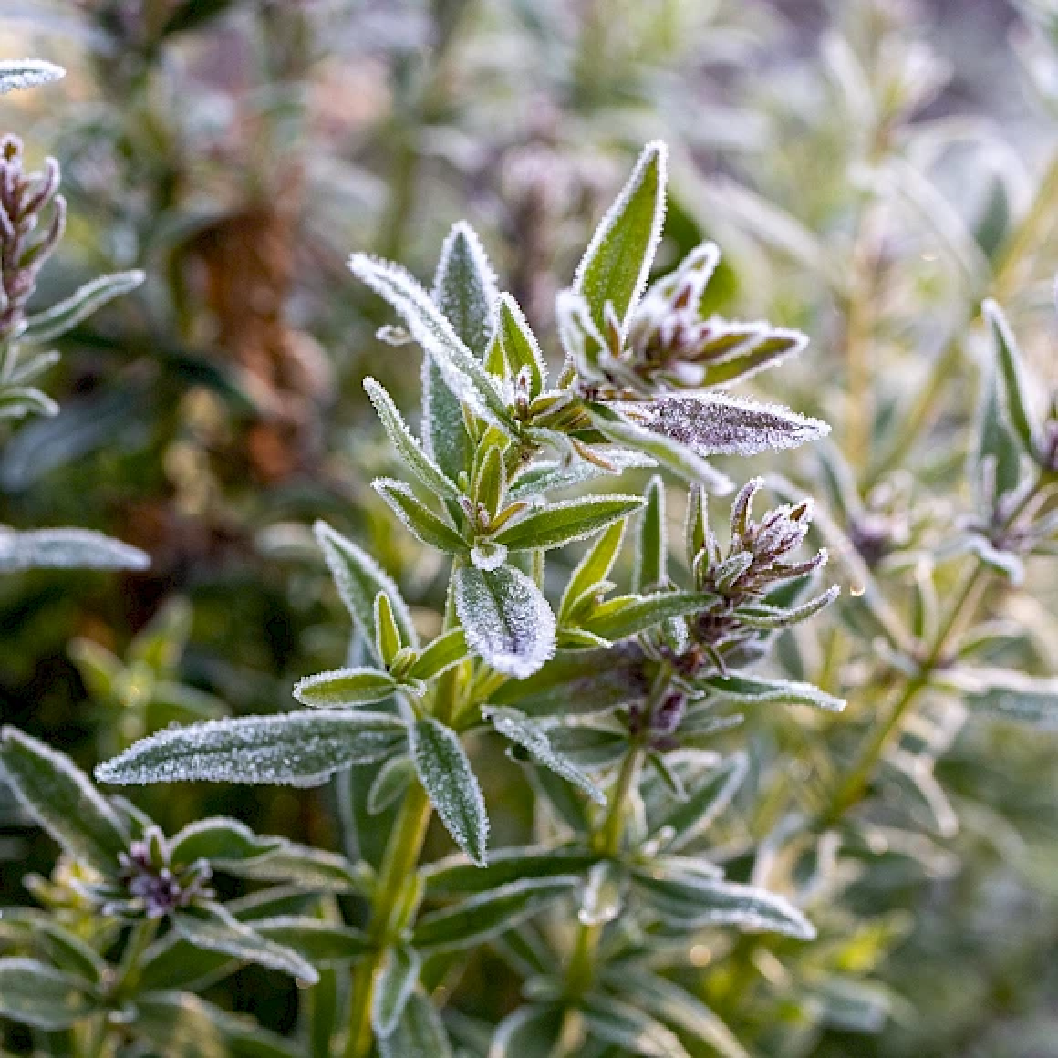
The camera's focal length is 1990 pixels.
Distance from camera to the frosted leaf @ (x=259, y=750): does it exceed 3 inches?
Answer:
Yes.
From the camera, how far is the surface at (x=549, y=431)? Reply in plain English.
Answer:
The camera is separated from the surface at (x=549, y=431) by 5.5 inches.
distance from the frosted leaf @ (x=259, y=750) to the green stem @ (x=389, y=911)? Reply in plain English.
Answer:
As the crow flies, the frosted leaf @ (x=259, y=750) to the green stem @ (x=389, y=911) is 0.9 inches.
